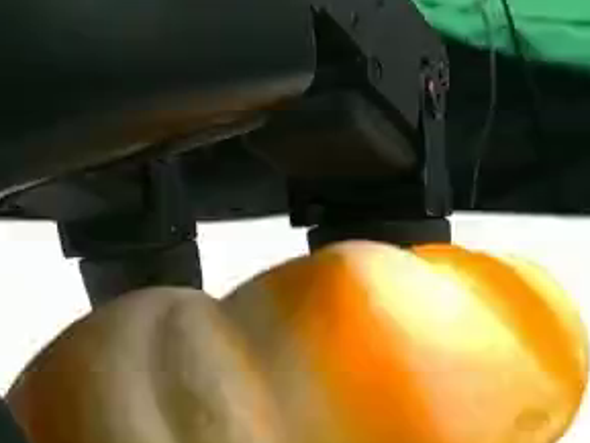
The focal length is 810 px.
Looking at this photo, what's the depth of the spot at pixel (437, 25)?
(A) 48 inches (B) 17 inches (C) 29 inches (D) 11 inches
(C)
Give the depth of the spot at pixel (582, 180) relative to the camera.
(A) 21 inches (B) 44 inches (C) 64 inches (D) 30 inches
(D)
Let me know the depth of the spot at pixel (503, 107).
(A) 48 inches (B) 30 inches
(B)
From the camera's point of view, is the spot at pixel (501, 56) more than 46 inches away?
(A) Yes (B) No
(B)
Would you say the spot at pixel (246, 258) lies more than 10 inches from where the camera is?
(A) Yes (B) No
(A)
Check which of the spot at pixel (9, 237) and the spot at pixel (468, 223) is farther from the camera.
(A) the spot at pixel (468, 223) (B) the spot at pixel (9, 237)
(A)
